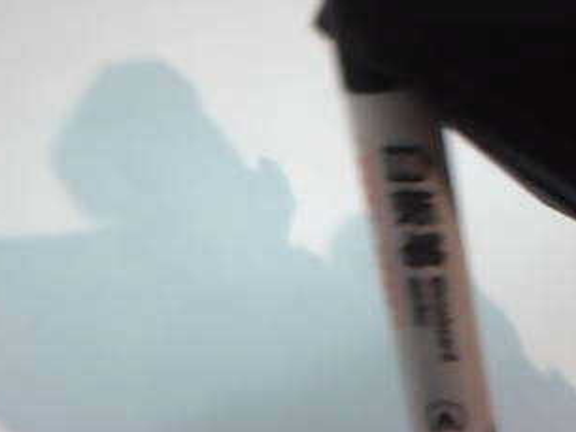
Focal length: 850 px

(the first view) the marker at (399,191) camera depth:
13.4 cm
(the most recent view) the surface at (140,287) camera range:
24.7 cm
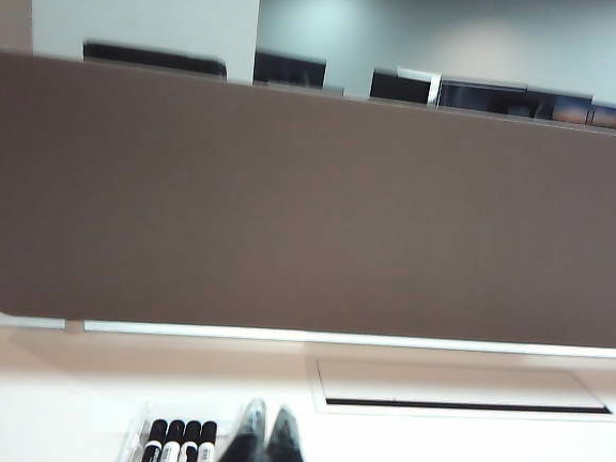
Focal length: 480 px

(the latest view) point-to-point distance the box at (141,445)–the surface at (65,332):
24.4 cm
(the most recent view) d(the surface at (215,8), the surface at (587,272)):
134.6 cm
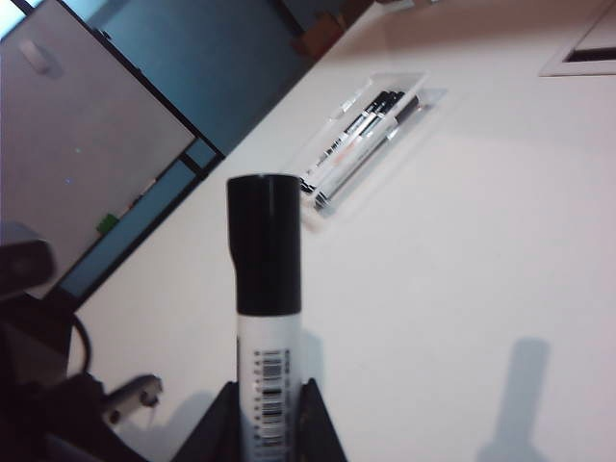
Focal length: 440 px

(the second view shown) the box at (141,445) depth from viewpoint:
46.5 cm
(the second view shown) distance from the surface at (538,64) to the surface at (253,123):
351.3 cm
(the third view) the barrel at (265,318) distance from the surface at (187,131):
235.2 cm
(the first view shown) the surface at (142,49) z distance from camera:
30.1 cm
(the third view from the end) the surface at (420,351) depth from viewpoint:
14.5 cm
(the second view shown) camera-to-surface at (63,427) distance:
47.7 cm
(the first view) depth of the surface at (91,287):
23.8 cm
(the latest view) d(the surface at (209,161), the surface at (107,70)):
82.1 cm
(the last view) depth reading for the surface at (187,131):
229.3 cm
